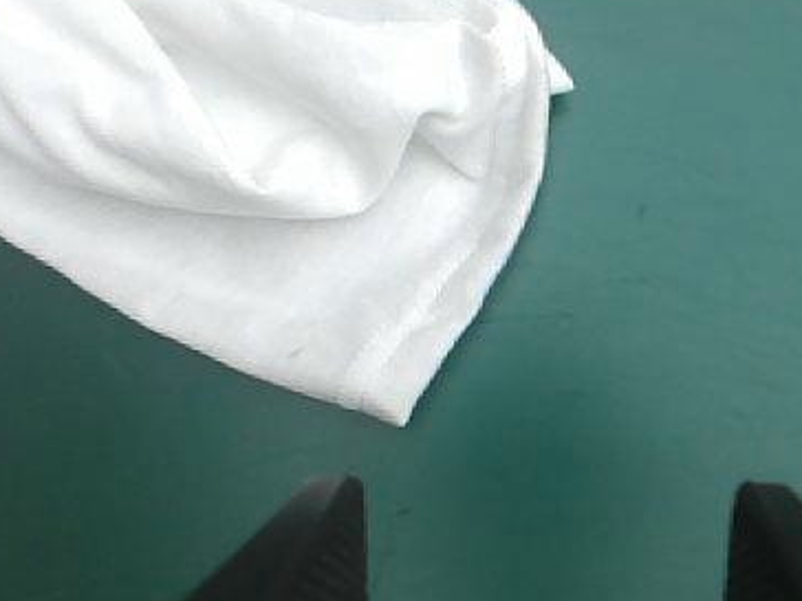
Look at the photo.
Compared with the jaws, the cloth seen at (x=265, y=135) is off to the left.
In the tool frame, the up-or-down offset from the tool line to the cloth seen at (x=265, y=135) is 0.3cm up.
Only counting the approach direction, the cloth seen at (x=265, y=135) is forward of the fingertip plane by 18.8cm.
